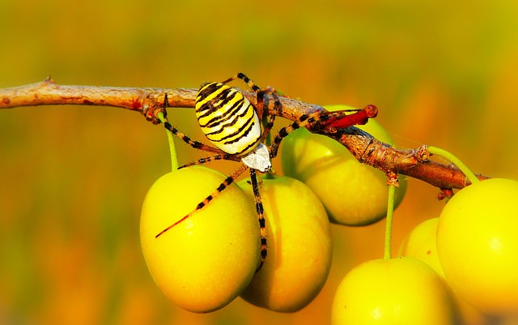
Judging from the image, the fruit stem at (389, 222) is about 13 millimeters long.
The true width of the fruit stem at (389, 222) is 1 millimeter.
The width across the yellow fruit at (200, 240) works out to 20 millimeters.
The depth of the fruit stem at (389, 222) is 174 millimeters.
